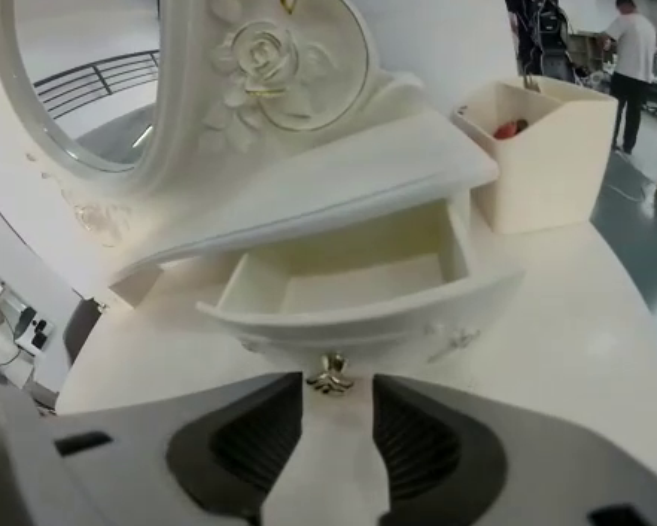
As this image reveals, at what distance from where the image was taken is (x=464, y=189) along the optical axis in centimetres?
9.9

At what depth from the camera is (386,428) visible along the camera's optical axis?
87 millimetres

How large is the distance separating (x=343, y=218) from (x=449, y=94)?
19.1cm

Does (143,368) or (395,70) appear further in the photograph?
(143,368)

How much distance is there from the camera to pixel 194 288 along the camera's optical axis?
1.064 feet

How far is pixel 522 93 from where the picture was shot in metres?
0.126

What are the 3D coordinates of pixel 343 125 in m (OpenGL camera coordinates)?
(0.013, 0.133, -0.199)

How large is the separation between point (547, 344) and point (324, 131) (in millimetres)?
253

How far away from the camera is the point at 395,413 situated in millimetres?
81

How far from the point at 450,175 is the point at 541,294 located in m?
0.112

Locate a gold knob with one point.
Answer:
(329,376)

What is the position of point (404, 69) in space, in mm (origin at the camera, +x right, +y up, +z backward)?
(67, 179, -163)

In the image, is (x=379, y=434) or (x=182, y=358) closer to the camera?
(x=379, y=434)

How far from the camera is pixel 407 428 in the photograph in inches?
2.84

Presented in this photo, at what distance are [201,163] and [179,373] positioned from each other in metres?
0.252

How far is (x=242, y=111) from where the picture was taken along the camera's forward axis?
20.1 cm

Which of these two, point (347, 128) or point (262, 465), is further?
point (347, 128)

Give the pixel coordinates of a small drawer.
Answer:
[349, 276]

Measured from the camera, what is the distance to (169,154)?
238mm
